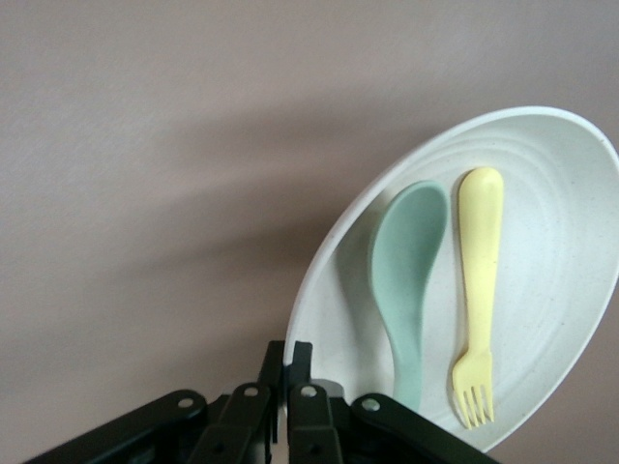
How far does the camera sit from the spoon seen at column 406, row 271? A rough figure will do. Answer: 17 centimetres
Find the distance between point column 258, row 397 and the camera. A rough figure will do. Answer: 12 centimetres
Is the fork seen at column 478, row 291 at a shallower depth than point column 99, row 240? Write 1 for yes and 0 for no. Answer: 1
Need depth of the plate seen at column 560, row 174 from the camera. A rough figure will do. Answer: 18 centimetres
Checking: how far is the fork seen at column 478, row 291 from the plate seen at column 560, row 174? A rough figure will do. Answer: 7 centimetres
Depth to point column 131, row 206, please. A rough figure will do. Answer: 26 centimetres
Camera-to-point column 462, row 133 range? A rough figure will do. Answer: 16 centimetres
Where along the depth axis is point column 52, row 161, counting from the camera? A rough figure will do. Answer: 24 centimetres
